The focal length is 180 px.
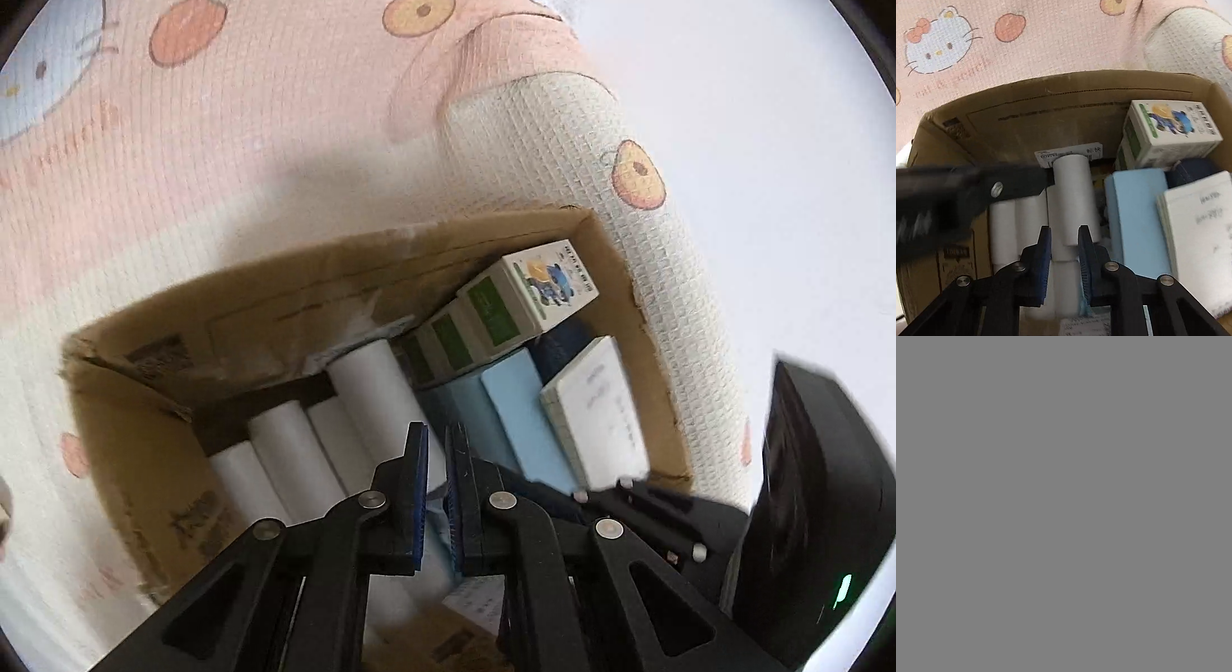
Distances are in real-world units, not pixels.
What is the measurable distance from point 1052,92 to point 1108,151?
0.121m

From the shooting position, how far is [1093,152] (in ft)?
0.777

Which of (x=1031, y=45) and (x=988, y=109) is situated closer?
(x=988, y=109)

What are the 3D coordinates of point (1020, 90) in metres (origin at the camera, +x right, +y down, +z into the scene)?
(-0.035, -0.065, 0.142)

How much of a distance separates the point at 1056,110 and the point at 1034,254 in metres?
0.130

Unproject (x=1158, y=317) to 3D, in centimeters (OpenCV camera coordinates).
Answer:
(3.7, 5.7, 4.6)

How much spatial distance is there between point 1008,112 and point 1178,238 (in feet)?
0.617

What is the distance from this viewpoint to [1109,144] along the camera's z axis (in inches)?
8.82

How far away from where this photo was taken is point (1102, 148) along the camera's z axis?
0.230m

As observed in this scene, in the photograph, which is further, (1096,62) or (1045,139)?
(1096,62)

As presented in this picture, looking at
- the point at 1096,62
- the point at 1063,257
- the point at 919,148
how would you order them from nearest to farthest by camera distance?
the point at 919,148, the point at 1063,257, the point at 1096,62

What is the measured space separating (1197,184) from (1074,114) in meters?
0.138

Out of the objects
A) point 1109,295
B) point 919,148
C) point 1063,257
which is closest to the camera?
point 1109,295

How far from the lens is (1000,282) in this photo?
5.9 cm

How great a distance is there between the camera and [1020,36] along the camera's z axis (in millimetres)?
273

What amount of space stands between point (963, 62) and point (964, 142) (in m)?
0.270

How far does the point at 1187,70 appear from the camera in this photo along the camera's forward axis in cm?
21.2

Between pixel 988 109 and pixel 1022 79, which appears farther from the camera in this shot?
pixel 1022 79

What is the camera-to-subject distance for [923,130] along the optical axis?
130mm

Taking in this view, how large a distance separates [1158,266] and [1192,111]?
16.2cm

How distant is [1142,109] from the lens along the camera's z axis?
0.513 feet

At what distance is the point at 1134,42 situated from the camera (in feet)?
0.773

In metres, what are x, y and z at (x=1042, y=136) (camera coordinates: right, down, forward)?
(-0.023, -0.034, 0.198)
